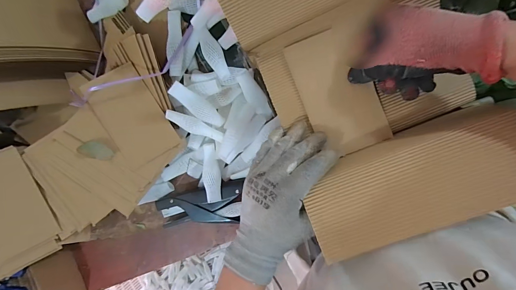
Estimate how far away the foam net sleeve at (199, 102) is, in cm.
42.6
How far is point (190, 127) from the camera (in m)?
0.424
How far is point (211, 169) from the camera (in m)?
0.439
